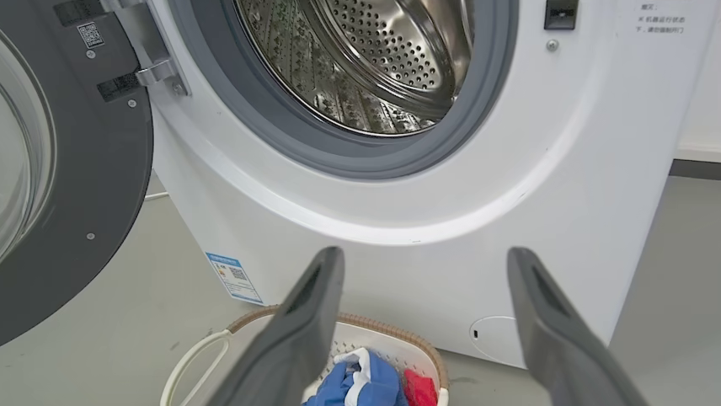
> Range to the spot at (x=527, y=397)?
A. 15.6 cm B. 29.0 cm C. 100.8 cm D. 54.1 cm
D. 54.1 cm
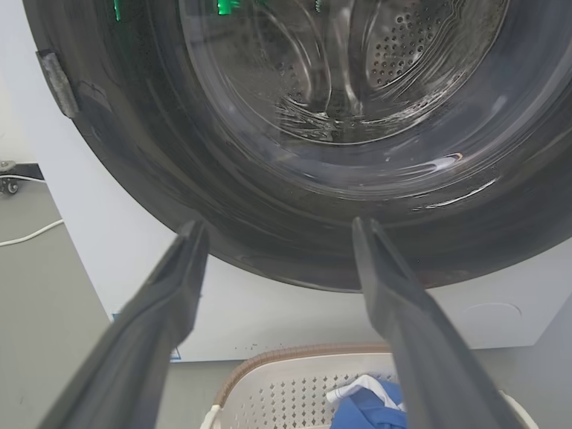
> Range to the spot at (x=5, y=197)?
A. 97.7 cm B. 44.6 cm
A. 97.7 cm
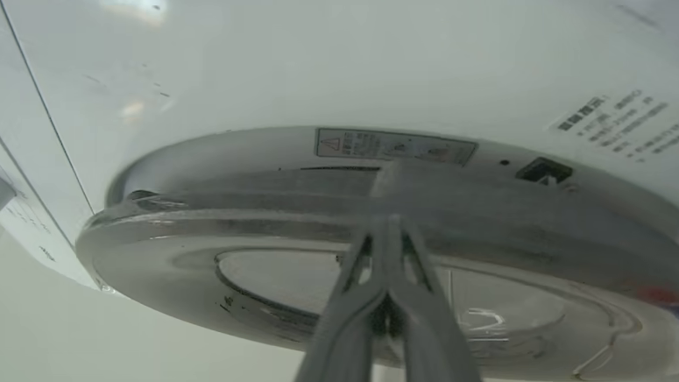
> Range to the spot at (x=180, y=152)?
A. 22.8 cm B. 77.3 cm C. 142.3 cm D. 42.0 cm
A. 22.8 cm
